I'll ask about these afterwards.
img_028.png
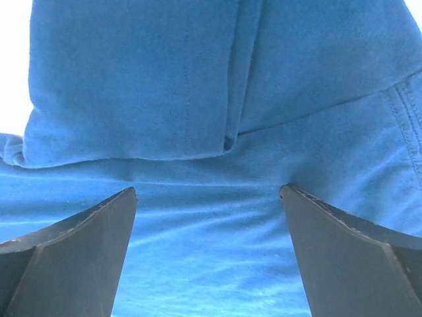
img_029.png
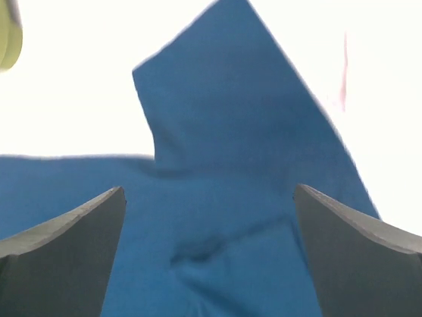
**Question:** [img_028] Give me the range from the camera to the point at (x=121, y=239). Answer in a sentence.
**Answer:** The z-distance from the camera to the point at (x=121, y=239) is 124 millimeters.

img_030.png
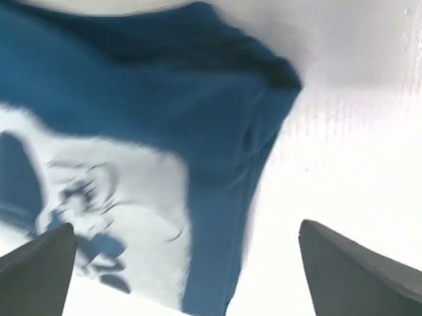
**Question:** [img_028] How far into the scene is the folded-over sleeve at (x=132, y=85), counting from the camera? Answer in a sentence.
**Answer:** From the lens, the folded-over sleeve at (x=132, y=85) is about 117 millimeters away.

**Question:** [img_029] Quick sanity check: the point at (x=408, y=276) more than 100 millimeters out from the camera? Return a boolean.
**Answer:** false

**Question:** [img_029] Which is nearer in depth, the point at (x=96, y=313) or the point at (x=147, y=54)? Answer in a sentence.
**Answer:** Measured from the camera, the closer of the point at (x=96, y=313) and the point at (x=147, y=54) is the point at (x=96, y=313).

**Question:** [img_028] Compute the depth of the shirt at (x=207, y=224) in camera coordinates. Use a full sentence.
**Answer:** The distance from the camera to the shirt at (x=207, y=224) comes out to 171 millimeters.

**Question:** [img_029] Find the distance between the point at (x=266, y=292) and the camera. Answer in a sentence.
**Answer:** The image puts the point at (x=266, y=292) at a depth of 334 millimeters.

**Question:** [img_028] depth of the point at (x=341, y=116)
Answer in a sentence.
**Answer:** The point at (x=341, y=116) appears at a camera distance of 116 millimeters.

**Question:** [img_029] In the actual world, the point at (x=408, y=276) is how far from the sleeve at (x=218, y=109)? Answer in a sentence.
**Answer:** The vector from the point at (x=408, y=276) to the sleeve at (x=218, y=109) has a length of 282 millimeters.

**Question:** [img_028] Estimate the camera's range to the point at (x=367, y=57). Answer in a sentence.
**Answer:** The image puts the point at (x=367, y=57) at a depth of 101 millimeters.

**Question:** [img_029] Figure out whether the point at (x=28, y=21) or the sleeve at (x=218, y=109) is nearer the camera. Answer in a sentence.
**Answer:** Between the point at (x=28, y=21) and the sleeve at (x=218, y=109), the nearer to the camera turns out to be the sleeve at (x=218, y=109).

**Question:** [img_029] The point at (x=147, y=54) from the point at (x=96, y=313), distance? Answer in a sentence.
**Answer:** The point at (x=147, y=54) and the point at (x=96, y=313) sit about 311 millimeters from each other.

